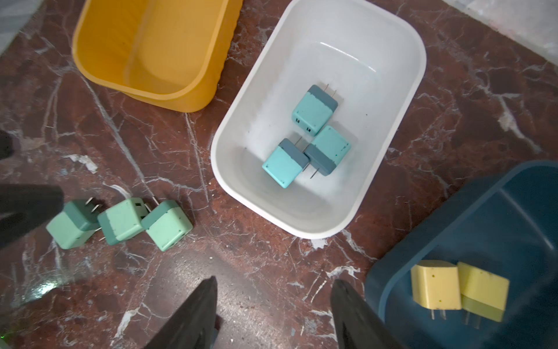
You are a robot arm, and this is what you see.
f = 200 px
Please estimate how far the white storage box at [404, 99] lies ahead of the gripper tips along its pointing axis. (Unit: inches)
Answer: approx. 6.0in
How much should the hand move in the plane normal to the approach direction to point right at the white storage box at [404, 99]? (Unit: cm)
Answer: right: 13.4cm and up: 6.3cm
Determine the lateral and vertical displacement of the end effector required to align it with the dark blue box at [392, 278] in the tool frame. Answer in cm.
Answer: right: 11.4cm and down: 7.7cm
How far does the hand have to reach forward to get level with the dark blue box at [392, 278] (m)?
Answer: approx. 0.065m
